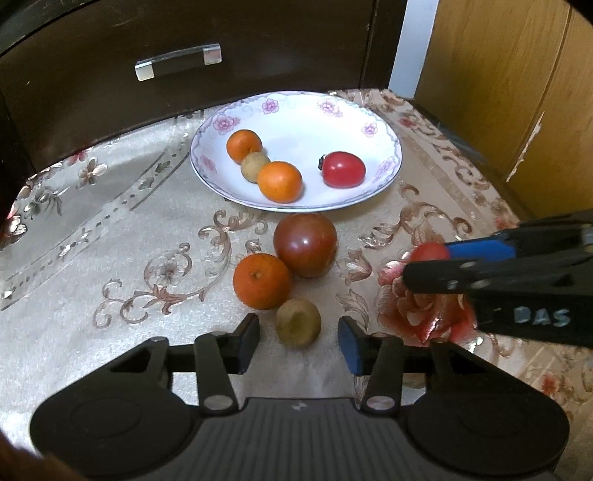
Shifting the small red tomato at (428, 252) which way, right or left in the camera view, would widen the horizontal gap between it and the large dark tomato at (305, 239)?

right

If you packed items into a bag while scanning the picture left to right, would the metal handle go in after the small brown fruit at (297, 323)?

no

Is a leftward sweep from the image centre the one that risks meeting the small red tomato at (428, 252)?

no

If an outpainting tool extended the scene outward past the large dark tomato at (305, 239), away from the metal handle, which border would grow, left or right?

right

